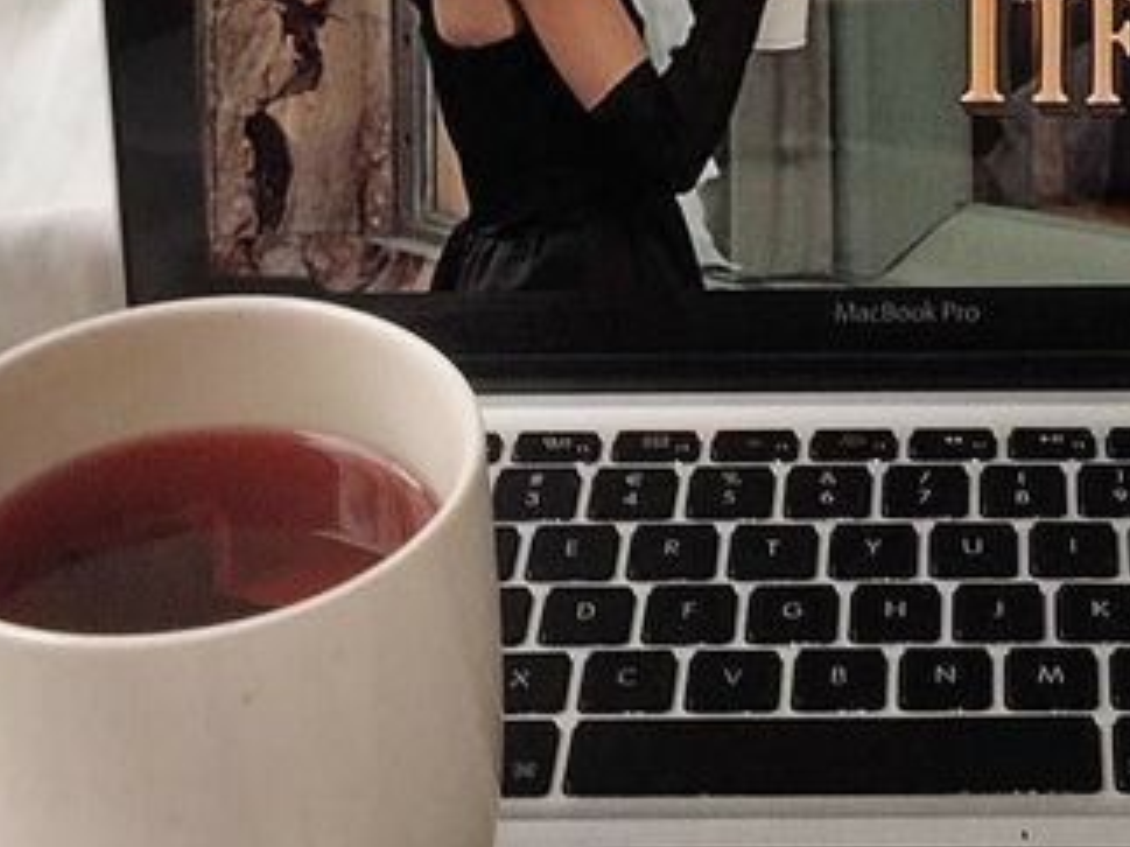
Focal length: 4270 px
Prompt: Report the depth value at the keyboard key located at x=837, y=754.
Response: 676 millimetres

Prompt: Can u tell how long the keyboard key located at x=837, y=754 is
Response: 83 millimetres

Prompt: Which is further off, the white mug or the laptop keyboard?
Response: The laptop keyboard

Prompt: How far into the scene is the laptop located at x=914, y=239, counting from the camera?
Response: 782 millimetres

